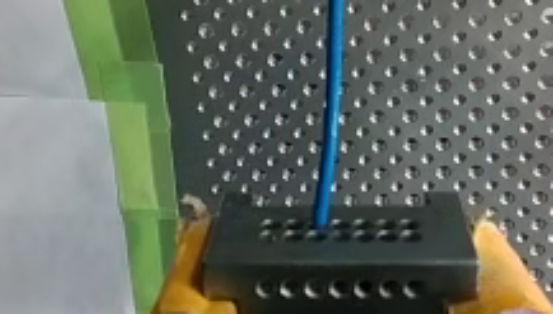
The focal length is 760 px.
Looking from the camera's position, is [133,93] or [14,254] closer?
[133,93]

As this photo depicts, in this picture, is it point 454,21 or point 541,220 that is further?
point 541,220

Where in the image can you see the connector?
[345, 243]

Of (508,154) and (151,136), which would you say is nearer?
(508,154)

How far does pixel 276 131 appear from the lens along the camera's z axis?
488 mm

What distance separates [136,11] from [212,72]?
58mm

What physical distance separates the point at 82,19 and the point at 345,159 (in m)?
0.18

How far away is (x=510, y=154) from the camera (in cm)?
46.9

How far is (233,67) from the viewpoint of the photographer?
1.547 ft

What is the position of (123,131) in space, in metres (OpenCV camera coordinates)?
(-0.099, -0.017, 0.507)

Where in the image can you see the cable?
(337, 34)

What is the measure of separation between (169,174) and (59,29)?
11.5 centimetres

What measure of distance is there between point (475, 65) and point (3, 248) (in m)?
0.37

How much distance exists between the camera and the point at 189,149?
50.5 cm

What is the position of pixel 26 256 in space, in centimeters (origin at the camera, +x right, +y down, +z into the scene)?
(-18.3, 7.3, 58.2)

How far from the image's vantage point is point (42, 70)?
495 millimetres

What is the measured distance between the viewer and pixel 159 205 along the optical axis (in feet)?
1.74

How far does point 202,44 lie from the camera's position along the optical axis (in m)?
0.47

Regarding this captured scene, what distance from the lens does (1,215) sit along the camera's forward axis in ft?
1.86
